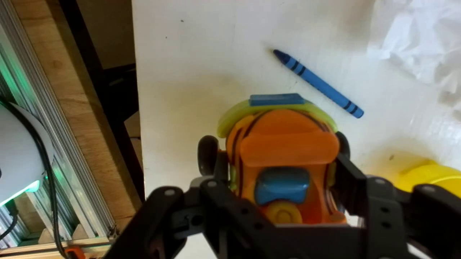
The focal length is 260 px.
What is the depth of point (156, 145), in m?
0.231
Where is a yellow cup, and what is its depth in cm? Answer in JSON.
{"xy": [430, 176], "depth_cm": 20.8}
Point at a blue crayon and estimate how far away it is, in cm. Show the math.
Location: (320, 85)
Endpoints: (273, 49), (362, 115)
Apparent size = √((362 − 273)² + (115 − 49)²) = 111 px
Real size ≈ 8.7 cm
Distance = focal length × real size / apparent size = 260 × 8.7 / 111 = 20.4 cm
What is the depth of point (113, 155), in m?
0.466
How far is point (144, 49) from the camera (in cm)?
19.8
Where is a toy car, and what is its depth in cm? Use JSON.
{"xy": [288, 150], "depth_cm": 13.8}
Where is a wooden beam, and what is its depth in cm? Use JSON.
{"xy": [59, 71], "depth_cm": 40.5}
